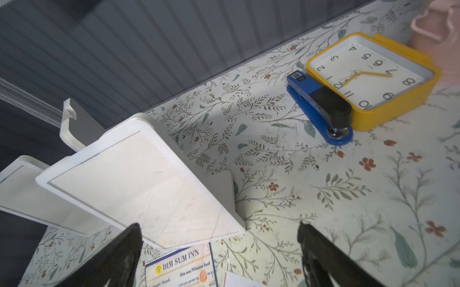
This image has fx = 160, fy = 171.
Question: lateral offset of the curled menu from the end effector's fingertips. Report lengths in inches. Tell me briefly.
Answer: 2.4 inches to the left, approximately.

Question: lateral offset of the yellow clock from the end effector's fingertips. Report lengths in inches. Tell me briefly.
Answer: 9.0 inches to the right, approximately.

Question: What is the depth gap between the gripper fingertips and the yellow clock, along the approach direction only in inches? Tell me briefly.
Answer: 7.4 inches in the pointing direction.

